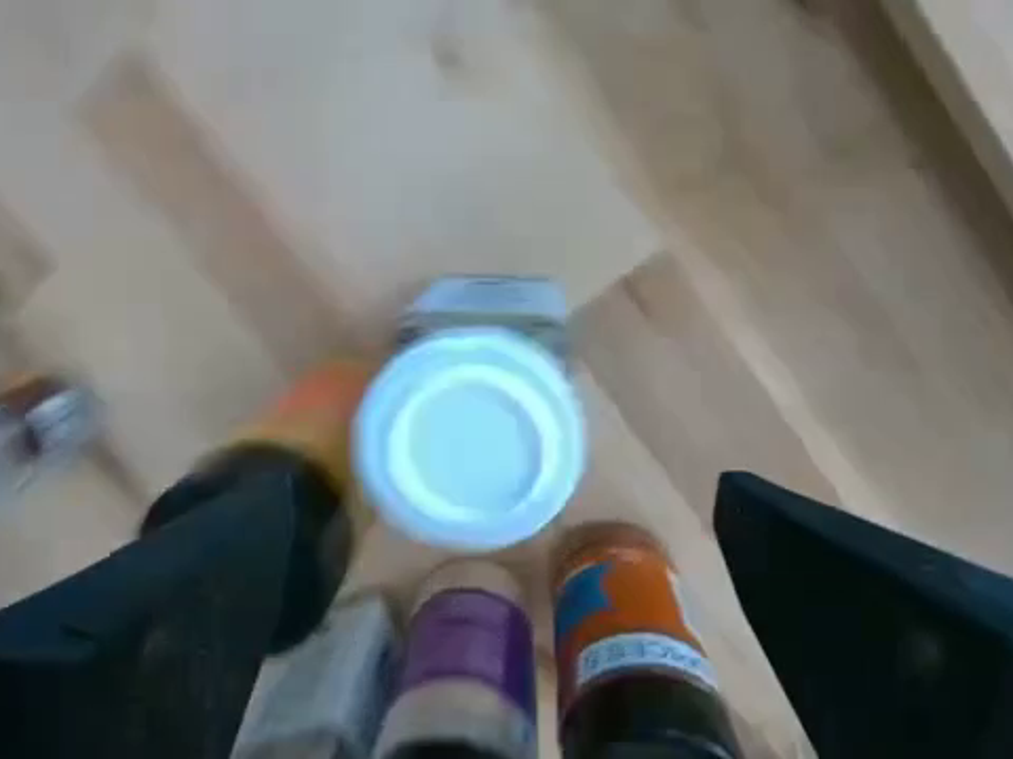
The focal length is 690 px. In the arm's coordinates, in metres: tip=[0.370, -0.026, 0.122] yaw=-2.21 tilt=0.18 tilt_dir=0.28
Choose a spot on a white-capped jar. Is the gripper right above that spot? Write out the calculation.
White-capped jar: pixel (469, 441)
Going straight down, the gripper lands at: (517, 453)
Offset right in the picture ≈ -0.010 m
Offset up in the picture ≈ 0.001 m
Picture right, in the arm's axes = (cos(yaw), sin(yaw)) = (cos(-2.21), sin(-2.21)) = (-0.597, -0.803)
Picture up, in the arm's axes = (-sin(yaw), cos(yaw)) = (0.803, -0.597)
Move = offset right × picture right + offset up × picture up = -0.010 × (-0.597, -0.803) + 0.001 × (0.803, -0.597) = (0.007, 0.007) m
Goal = tip + move = (0.370, -0.026) + (0.007, 0.007) = (0.377, -0.019) m
Length of the move = √(0.007² + 0.007²) = 0.010 m
Lined up (within 0.02 m)? 0.010 < 0.02, so yes
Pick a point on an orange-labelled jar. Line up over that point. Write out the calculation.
Orange-labelled jar: pixel (619, 612)
Going straight down, the gripper lands at: (517, 453)
Offset right in the picture ≈ 0.028 m
Offset up in the picture ≈ -0.066 m
Picture right, in the arm's axes = (cos(yaw), sin(yaw)) = (cos(-2.21), sin(-2.21)) = (-0.597, -0.803)
Picture up, in the arm's axes = (-sin(yaw), cos(yaw)) = (0.803, -0.597)
Move = offset right × picture right + offset up × picture up = 0.028 × (-0.597, -0.803) + (-0.066) × (0.803, -0.597) = (-0.070, 0.017) m
Goal = tip + move = (0.370, -0.026) + (-0.070, 0.017) = (0.300, -0.009) m
Length of the move = √((-0.070)² + 0.017²) = 0.072 m
Lined up already (within 0.02 m)? 0.072 ≥ 0.02, so no
